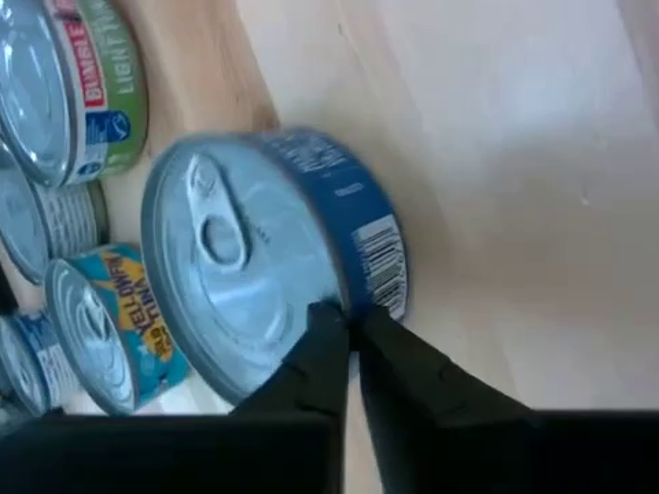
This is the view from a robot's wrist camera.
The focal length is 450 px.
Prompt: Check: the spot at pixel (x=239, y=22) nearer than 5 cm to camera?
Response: no

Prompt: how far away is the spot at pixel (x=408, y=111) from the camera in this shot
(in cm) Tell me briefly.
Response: About 10.0 cm.

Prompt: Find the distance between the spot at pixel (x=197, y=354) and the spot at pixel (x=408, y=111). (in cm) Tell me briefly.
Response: Straight line: 10.6 cm.

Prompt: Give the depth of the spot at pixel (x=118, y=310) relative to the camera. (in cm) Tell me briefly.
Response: 19.5 cm from the camera.

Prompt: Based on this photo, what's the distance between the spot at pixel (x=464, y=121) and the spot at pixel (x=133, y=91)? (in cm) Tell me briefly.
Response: Best guess: 13.3 cm.

